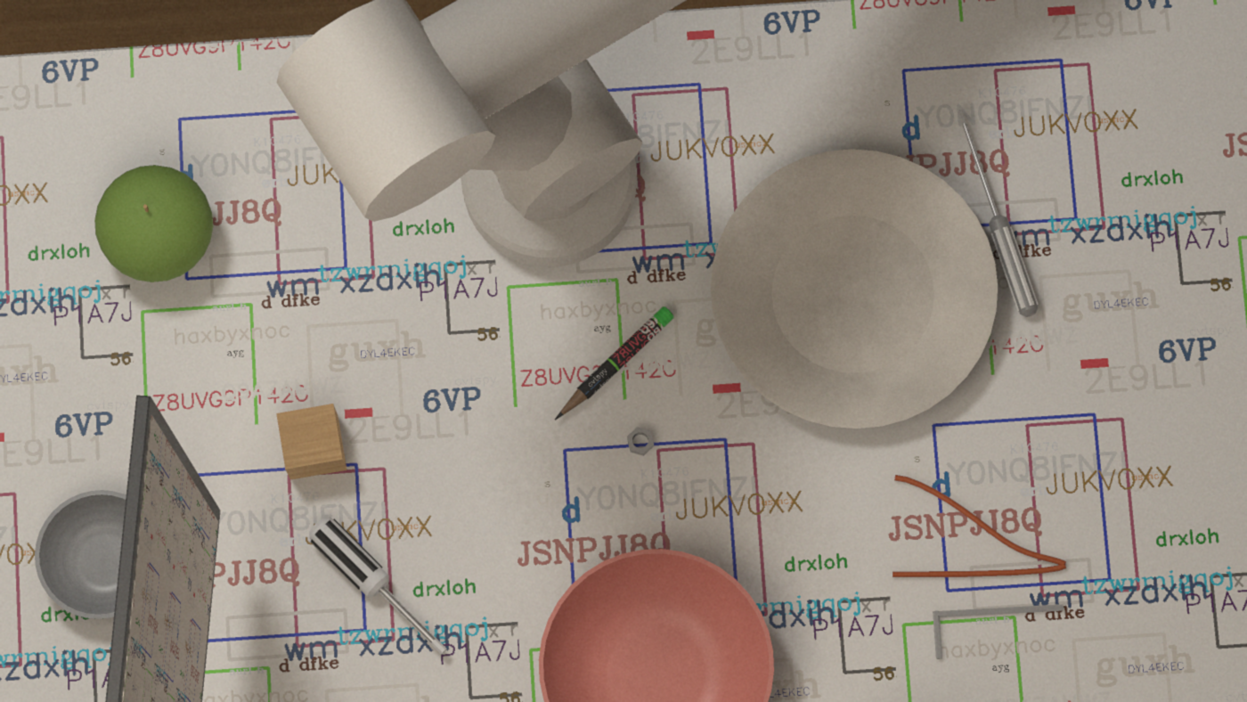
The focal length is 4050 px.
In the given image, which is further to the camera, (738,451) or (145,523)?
(738,451)

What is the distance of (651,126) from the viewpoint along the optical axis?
273.4 centimetres

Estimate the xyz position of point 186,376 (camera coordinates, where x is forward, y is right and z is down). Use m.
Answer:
(2.701, -0.291, 0.017)

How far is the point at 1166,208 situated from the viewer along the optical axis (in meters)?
2.718

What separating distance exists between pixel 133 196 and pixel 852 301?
1.579ft

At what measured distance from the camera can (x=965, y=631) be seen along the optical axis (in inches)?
104.65

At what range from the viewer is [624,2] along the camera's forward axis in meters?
2.421

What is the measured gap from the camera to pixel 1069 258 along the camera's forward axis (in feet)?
8.895

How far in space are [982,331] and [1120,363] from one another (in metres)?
0.097

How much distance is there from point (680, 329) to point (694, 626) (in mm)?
201

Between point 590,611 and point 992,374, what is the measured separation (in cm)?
31.3

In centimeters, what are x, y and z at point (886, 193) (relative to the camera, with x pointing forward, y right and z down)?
(271.1, 17.6, -10.5)

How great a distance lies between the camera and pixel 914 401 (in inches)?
105.22

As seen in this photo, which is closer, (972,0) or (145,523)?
(145,523)

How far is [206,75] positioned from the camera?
274.6 cm

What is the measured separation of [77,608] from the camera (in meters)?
2.647
